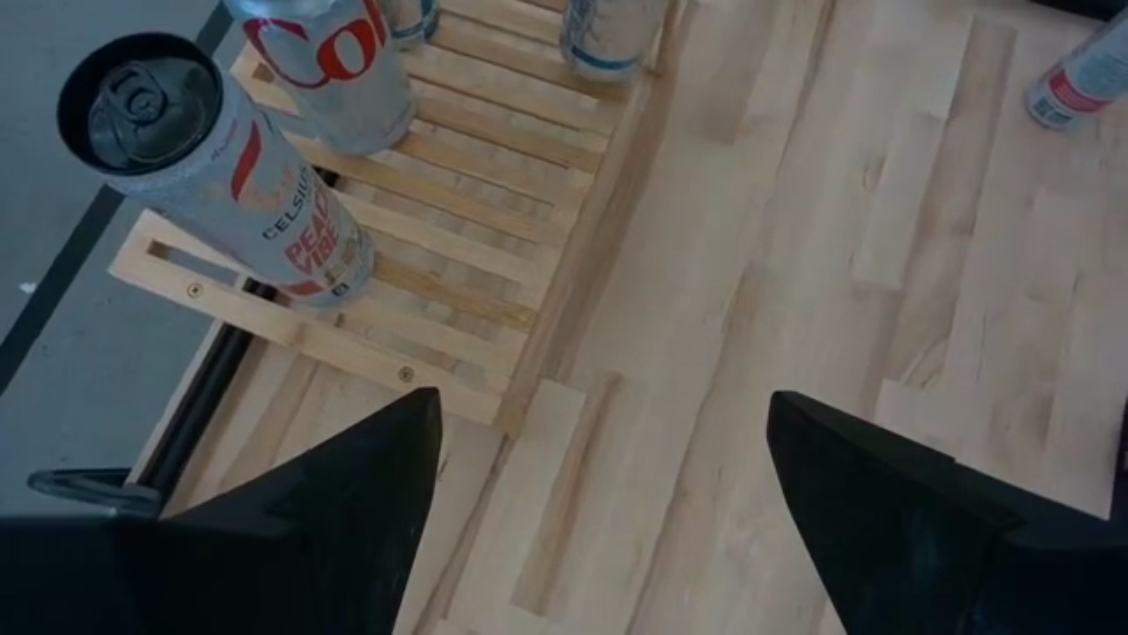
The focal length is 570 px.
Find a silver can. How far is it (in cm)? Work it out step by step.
Pixel: (608, 29)
Endpoints: (561, 40), (653, 40)
Apparent size = 653 - 561 = 92 px
Physical size ≈ 5.7 cm
Distance from the camera = focal length · physical size / apparent size = 570 · 5.7 / 92 = 35.3 cm
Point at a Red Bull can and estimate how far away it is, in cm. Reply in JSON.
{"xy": [409, 32], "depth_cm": 36.1}
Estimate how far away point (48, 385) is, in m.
1.364
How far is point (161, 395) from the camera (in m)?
1.355
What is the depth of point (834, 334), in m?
0.498
